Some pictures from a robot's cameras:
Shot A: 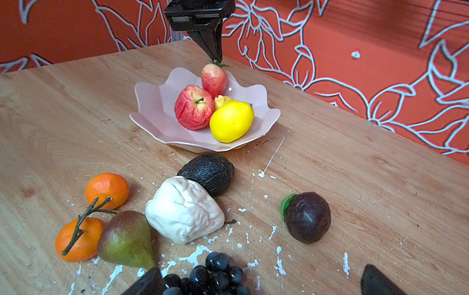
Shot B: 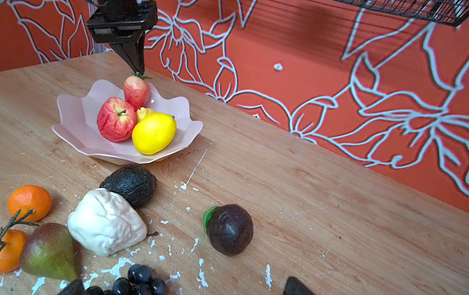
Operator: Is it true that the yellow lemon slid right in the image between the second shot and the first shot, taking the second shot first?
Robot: Yes.
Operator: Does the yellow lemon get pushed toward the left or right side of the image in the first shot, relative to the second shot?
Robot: Right.
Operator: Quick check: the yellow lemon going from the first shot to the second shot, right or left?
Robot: Left.
